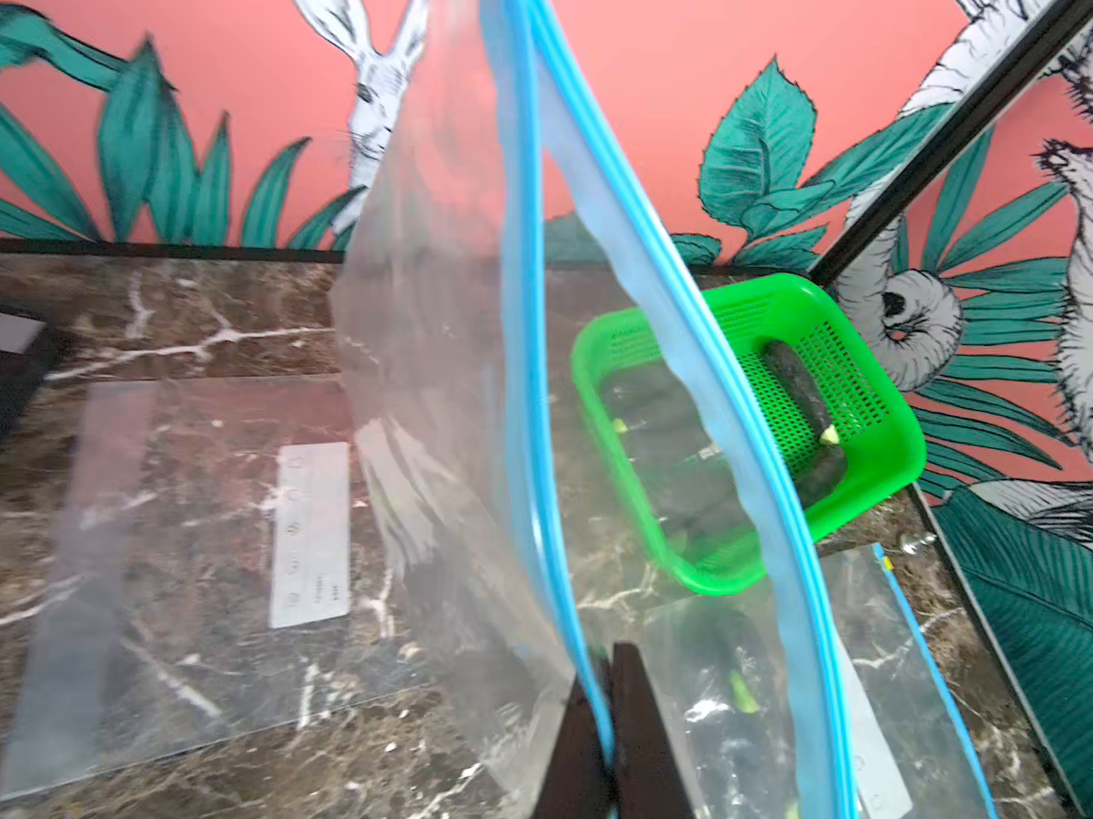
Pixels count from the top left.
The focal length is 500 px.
Question: Camera-to-white label at column 312, row 513 range?
Answer: 42.1 cm

Question: Estimate the actual length of the white label at column 312, row 513.
Answer: 13.7 cm

Question: Depth reading at the basket at column 776, row 308?
Answer: 64.0 cm

